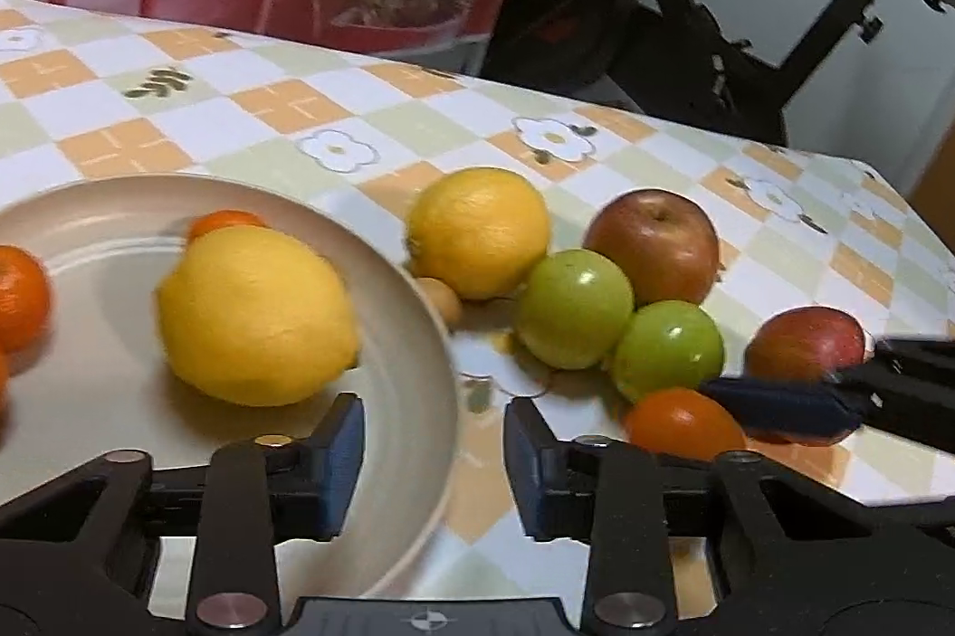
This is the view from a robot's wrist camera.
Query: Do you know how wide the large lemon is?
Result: Just about 2.4 inches.
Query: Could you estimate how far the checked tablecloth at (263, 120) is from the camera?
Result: Depth: 14.3 inches.
